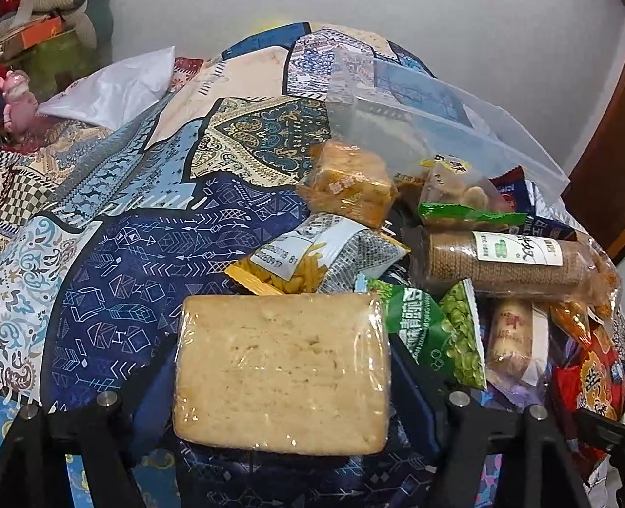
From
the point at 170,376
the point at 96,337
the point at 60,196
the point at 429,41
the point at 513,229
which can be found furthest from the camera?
the point at 429,41

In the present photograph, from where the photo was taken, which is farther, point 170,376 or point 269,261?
point 269,261

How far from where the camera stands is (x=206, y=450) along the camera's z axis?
0.099m

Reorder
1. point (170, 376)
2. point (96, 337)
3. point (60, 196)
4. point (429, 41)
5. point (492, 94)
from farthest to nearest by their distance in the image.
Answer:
point (492, 94) → point (429, 41) → point (60, 196) → point (96, 337) → point (170, 376)

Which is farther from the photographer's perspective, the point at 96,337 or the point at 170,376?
the point at 96,337

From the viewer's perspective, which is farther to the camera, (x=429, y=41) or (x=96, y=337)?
(x=429, y=41)

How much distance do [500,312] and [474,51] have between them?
162.3 cm

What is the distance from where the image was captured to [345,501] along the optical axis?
90 mm

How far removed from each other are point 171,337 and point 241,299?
2.9 cm

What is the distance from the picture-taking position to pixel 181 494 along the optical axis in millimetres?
85

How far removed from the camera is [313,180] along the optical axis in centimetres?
16.5

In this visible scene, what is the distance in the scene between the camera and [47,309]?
0.121 meters

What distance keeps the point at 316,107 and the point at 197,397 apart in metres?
0.318

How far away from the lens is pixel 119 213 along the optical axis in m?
0.178

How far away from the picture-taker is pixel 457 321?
12.7 cm

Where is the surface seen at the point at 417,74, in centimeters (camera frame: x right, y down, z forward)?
(13.0, -21.2, 29.6)

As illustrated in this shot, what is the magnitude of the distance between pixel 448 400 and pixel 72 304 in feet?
0.573

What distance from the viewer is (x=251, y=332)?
9.3cm

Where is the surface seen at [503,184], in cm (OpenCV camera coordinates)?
(14.1, -5.1, 18.4)

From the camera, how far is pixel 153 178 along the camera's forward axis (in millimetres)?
209

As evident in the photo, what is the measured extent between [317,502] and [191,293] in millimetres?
119

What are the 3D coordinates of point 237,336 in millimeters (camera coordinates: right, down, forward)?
(-24, 27, 92)

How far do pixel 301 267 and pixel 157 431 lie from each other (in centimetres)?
9.2
